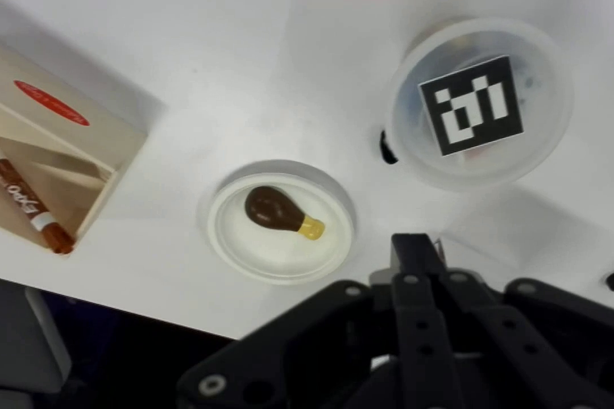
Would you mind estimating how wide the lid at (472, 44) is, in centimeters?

Around 11.8 cm

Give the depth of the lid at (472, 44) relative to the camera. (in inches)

Around 9.8 in

